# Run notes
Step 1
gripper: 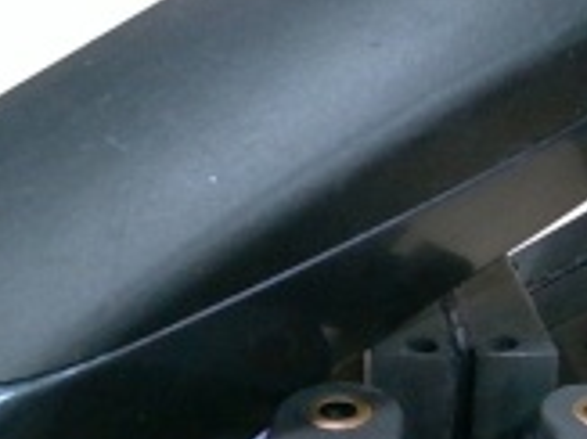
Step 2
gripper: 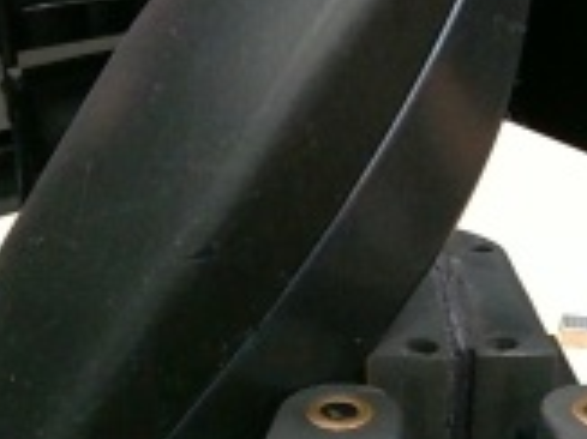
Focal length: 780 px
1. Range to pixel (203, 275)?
79 millimetres.
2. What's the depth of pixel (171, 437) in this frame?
79 millimetres.
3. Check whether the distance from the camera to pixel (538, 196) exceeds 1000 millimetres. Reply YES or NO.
NO.
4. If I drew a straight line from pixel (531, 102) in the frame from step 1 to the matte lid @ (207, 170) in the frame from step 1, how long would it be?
26 millimetres.
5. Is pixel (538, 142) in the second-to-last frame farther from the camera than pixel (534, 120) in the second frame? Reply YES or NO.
NO.
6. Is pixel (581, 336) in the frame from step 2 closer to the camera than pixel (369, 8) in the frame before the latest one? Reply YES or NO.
NO.
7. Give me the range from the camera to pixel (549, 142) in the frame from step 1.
65 millimetres.
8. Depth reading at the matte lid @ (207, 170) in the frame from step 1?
58 millimetres.
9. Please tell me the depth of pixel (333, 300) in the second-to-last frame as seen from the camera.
62 millimetres.
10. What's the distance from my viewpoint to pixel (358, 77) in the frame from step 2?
81 millimetres.
